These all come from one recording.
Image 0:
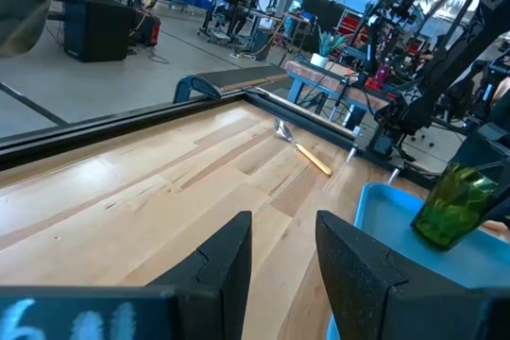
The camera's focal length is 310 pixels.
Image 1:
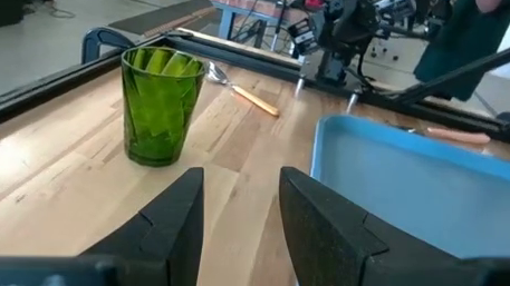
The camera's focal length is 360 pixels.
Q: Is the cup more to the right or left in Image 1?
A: Left
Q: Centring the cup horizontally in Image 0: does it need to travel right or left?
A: Left
